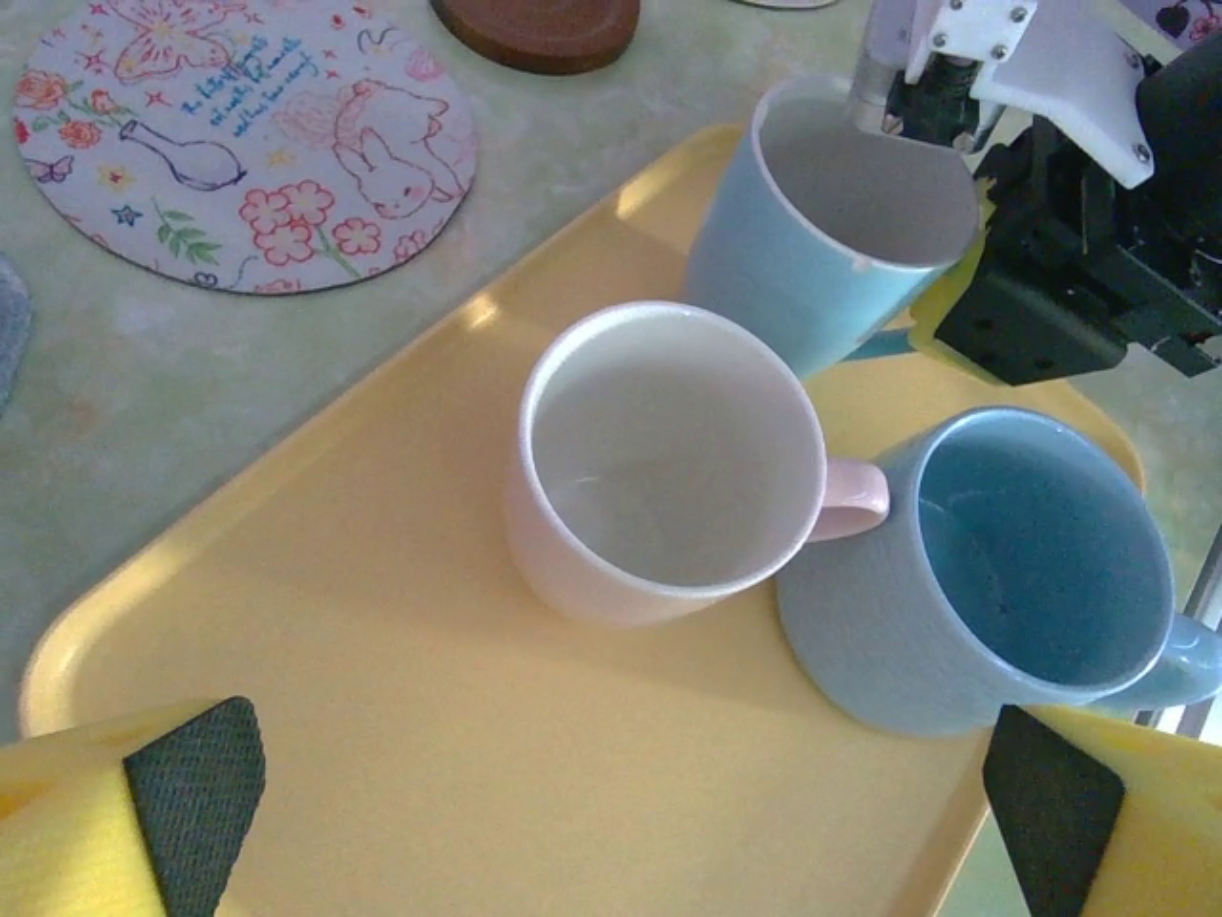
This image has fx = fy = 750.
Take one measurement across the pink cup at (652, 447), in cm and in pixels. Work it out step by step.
Real size ~ 7.9 cm
Endpoints: (576, 322), (740, 591)
Size in pixels = sqrt((740 - 576)**2 + (591 - 322)**2) = 315 px
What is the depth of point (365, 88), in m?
0.339
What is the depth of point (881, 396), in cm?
33.9
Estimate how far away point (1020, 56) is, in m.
0.192
